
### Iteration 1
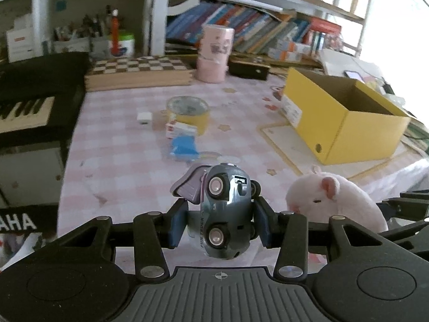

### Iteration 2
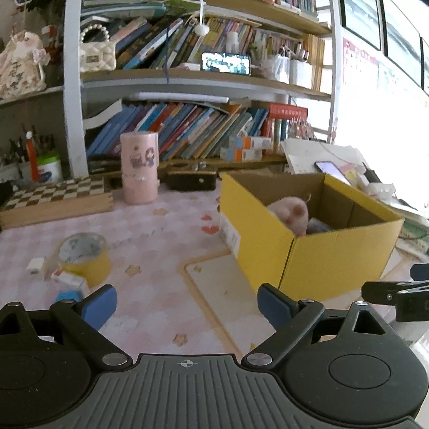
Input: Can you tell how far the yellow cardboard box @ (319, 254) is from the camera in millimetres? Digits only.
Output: 245
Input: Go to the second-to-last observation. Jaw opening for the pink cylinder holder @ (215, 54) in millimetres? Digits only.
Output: 86
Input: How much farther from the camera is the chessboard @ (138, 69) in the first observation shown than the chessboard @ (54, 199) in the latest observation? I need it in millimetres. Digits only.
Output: 73
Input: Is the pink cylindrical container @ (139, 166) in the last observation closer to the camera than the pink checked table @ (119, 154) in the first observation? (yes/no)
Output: no
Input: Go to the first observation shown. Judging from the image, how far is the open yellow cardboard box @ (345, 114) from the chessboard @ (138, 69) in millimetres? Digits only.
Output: 485
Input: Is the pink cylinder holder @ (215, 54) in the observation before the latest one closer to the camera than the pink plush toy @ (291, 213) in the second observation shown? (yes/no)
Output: no
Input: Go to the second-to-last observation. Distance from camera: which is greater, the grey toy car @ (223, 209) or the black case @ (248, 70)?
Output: black case
